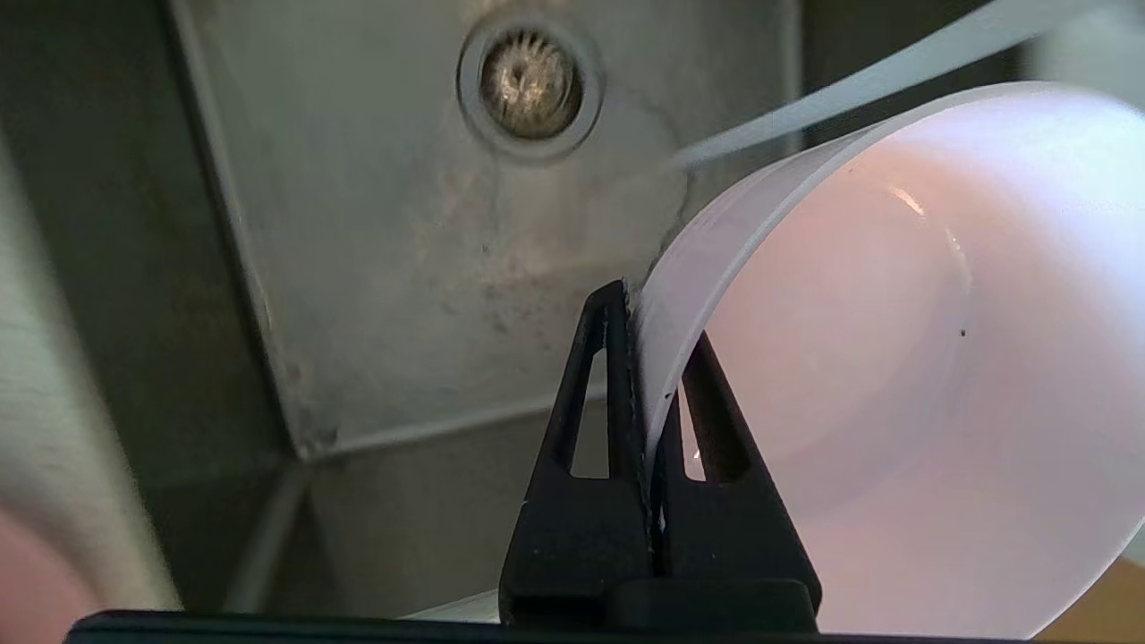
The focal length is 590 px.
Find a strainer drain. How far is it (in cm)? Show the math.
Position in the image: (526, 68)
Endpoints: (462, 52), (595, 118)
Size in the image = sqrt((595 - 462)**2 + (118 - 52)**2) = 148 px
Physical size ~ 11.6 cm
Distance from the camera = focal length * physical size / size in the image = 590 * 11.6 / 148 = 46.2 cm
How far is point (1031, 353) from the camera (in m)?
0.152
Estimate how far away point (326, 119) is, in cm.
42.5
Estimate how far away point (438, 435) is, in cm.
49.7
